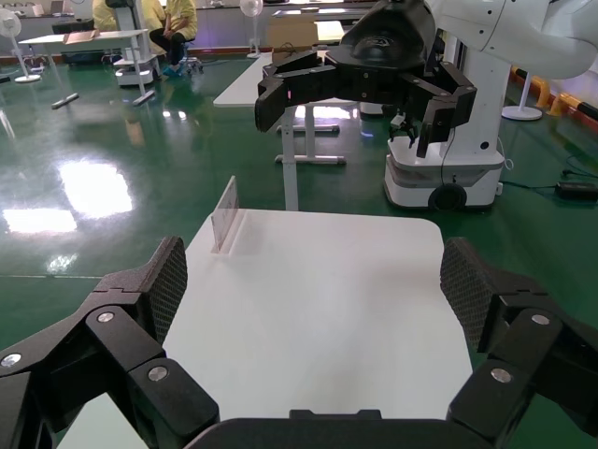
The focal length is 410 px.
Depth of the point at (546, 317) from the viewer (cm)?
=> 10.7 cm
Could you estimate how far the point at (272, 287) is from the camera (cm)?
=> 83.9 cm
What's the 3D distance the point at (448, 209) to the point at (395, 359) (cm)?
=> 139.3 cm
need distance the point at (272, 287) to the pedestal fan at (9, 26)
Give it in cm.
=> 431.5 cm
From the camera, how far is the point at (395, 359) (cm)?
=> 70.6 cm
